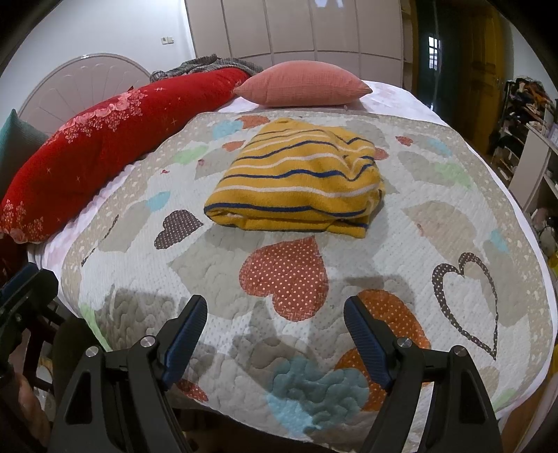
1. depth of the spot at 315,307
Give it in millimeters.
178
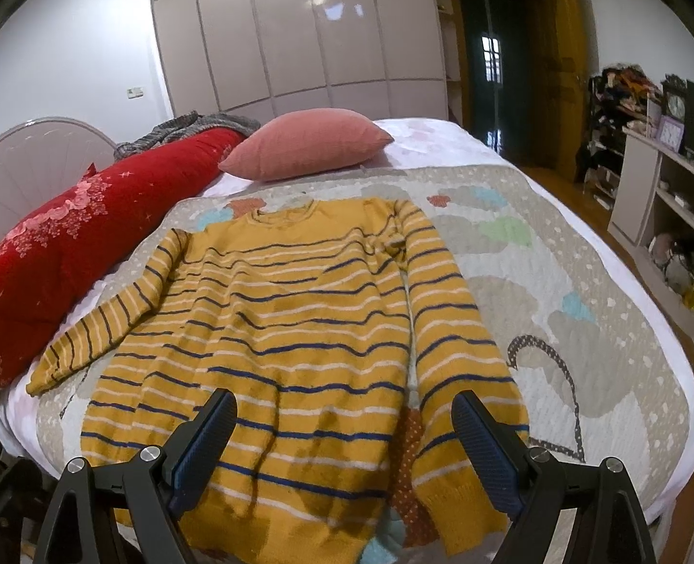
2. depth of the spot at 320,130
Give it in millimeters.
626
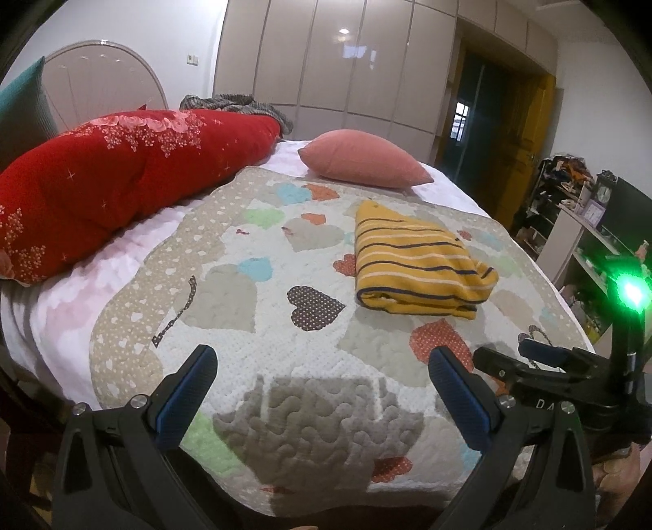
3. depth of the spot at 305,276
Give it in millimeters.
350
